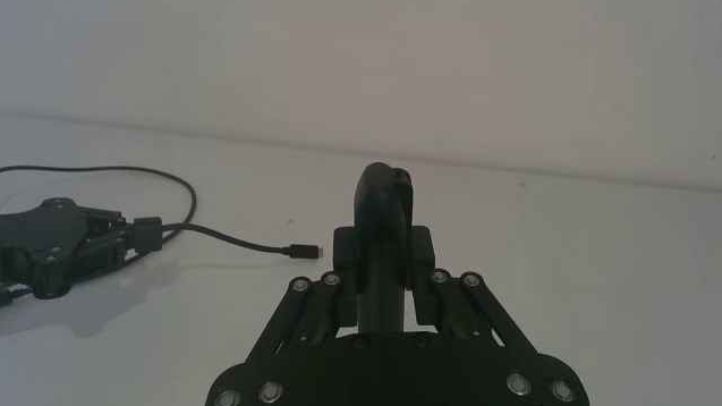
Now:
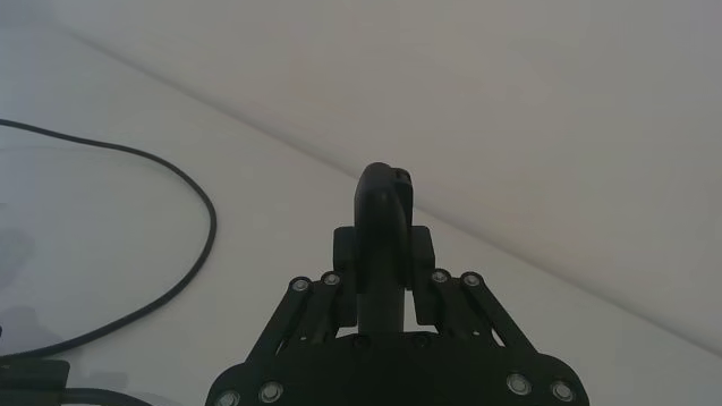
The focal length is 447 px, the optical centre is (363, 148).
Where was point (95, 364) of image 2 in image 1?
[156, 266]
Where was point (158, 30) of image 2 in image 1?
[95, 84]
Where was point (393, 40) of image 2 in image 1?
[274, 43]
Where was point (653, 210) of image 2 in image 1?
[455, 99]
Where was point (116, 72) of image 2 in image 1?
[70, 125]
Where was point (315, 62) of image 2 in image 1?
[226, 73]
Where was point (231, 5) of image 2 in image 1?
[153, 50]
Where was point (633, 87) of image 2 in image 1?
[417, 32]
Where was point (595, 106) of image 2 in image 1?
[402, 48]
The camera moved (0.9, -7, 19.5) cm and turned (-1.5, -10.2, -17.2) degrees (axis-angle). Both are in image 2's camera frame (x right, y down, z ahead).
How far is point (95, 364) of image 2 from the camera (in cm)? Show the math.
In image 1: (156, 266)
Lens distortion: small
With the camera's turn undone = (156, 266) rotated by (1.5, 10.2, 17.2) degrees = (224, 196)
Disparity in y = 196 - 364 = -168 px
Pixels from centre = 196 - 148 = 48 px
Depth = (focal length × move down - pixels from centre × move ahead) / disparity = (447 × (-7) - 48 × 19.5) / (-168) = (-3129 - 936) / (-168) = -4065 / (-168) = 24.2 cm
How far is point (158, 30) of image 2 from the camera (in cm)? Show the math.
In image 1: (95, 84)
Lens distortion: small
With the camera's turn undone = (95, 84) rotated by (1.5, 10.2, 17.2) degrees = (221, 18)
Disparity in x = 221 - 158 = 63 px
Pixels from centre = 221 - 363 = -142 px
Depth = (focal length × move right - pixels from centre × move ahead) / disparity = (447 × 0.9 - (-142) × 19.5) / 63 = (402.3 - (-2769)) / 63 = 3171.3 / 63 = 50.3 cm
